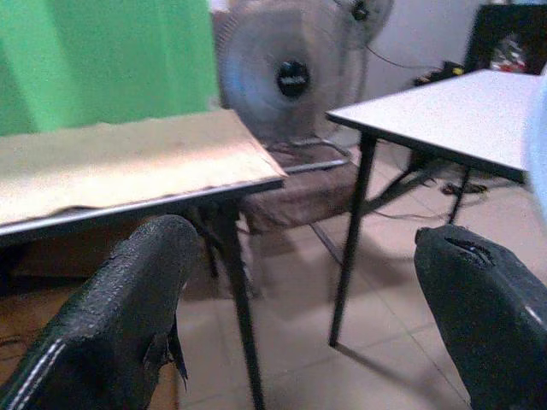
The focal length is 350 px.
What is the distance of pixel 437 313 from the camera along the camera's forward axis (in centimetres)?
8.6

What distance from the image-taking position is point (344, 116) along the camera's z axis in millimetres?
646

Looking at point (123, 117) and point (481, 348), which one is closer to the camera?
point (481, 348)

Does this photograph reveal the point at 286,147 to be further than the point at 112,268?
Yes

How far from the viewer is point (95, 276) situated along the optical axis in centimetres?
6.8

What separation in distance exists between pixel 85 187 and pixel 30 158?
0.166 meters

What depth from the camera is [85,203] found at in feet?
1.255

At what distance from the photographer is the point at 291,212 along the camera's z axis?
3.200ft

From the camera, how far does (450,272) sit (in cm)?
8.2

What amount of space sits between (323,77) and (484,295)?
1025 millimetres

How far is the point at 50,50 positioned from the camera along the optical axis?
1.816 feet

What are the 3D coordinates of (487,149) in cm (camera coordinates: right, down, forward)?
(30.7, -8.3, 50.0)

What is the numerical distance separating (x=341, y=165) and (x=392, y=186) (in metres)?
0.254

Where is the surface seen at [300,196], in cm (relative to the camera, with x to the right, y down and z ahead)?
(7.0, -2.6, 97.1)

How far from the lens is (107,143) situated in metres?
0.551

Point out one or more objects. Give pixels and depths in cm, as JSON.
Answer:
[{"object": "standing electric fan", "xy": [291, 78], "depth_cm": 96.2}]

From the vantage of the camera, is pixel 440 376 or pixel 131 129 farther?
pixel 440 376

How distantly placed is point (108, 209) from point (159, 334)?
329 millimetres
